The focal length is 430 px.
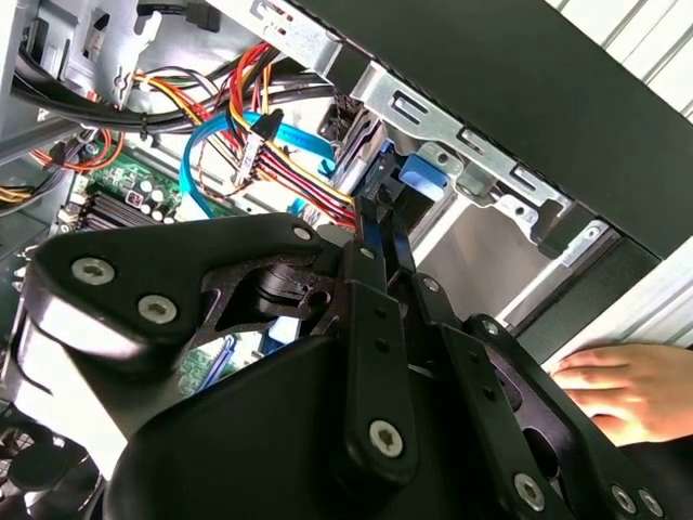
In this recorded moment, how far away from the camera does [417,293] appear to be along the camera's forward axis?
0.119m

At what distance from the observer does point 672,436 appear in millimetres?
363

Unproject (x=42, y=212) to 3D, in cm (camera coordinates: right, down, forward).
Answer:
(-24.0, -3.6, 33.7)

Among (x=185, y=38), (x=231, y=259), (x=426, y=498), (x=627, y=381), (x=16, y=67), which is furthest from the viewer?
(x=627, y=381)

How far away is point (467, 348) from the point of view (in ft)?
0.317

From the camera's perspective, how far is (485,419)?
3.05 inches

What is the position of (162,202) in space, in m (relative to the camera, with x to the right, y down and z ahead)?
(-0.135, -0.041, 0.315)

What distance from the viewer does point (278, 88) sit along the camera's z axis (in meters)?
0.221

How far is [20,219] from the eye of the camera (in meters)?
0.331

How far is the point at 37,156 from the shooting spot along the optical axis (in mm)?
266

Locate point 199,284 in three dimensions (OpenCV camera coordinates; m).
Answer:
(-0.027, 0.005, 0.080)

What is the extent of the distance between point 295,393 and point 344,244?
0.196ft

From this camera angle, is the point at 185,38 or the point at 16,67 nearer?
the point at 16,67

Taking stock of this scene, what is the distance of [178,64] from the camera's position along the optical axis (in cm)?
28.2

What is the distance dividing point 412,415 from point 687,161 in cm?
12.7

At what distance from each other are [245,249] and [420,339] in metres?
0.048

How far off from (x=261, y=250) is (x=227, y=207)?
0.792ft

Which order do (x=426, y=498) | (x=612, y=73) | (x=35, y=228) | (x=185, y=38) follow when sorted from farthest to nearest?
(x=35, y=228) → (x=185, y=38) → (x=612, y=73) → (x=426, y=498)

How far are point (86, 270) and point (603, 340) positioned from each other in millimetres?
431

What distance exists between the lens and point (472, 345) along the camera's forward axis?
99 millimetres

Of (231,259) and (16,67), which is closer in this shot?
(231,259)

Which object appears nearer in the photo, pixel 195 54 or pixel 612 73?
pixel 612 73
